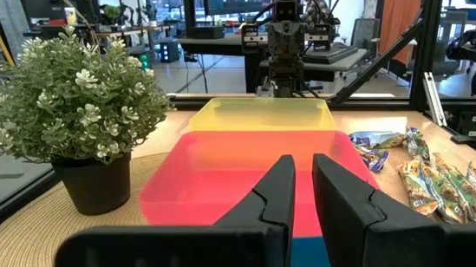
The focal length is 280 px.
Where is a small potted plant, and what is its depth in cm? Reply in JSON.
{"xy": [82, 105], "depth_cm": 29.7}
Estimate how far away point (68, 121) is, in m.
0.29
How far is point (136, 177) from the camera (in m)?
0.46
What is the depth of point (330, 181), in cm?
8.0
